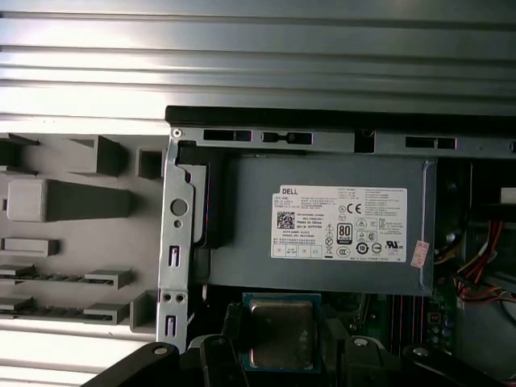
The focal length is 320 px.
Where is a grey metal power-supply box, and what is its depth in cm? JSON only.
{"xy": [339, 234], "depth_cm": 18.5}
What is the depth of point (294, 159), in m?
0.187
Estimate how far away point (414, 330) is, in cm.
31.3
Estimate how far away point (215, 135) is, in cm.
18.1
